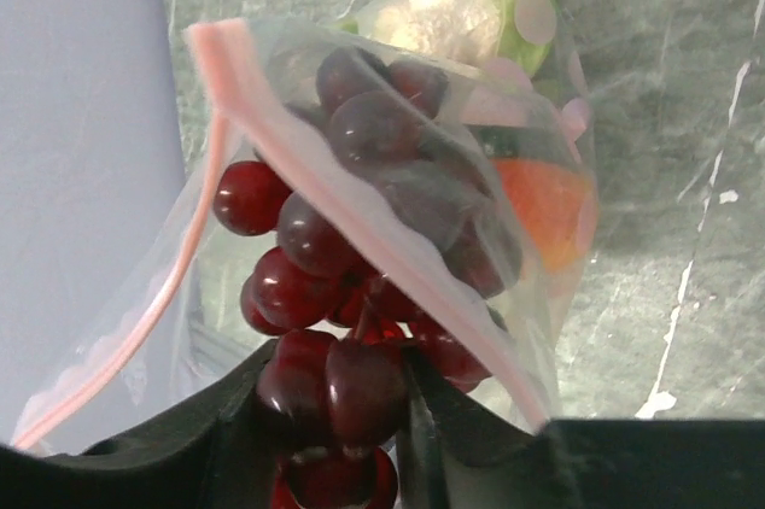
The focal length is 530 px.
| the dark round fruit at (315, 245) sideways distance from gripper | left 0.005 meters |
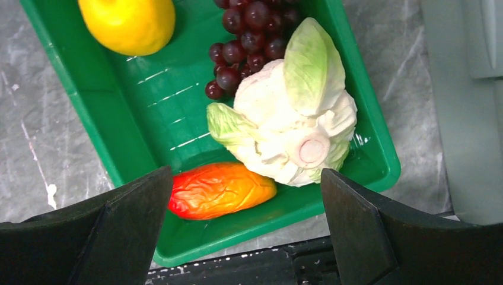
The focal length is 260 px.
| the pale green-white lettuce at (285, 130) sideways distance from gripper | right 0.029 meters |
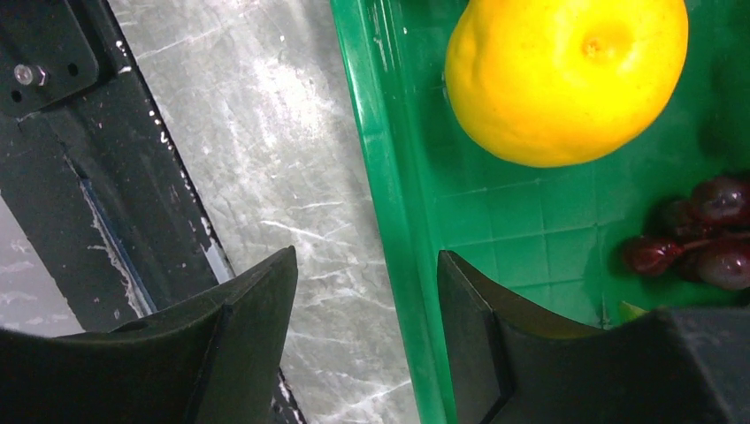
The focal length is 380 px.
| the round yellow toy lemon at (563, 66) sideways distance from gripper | right 0.058 meters |
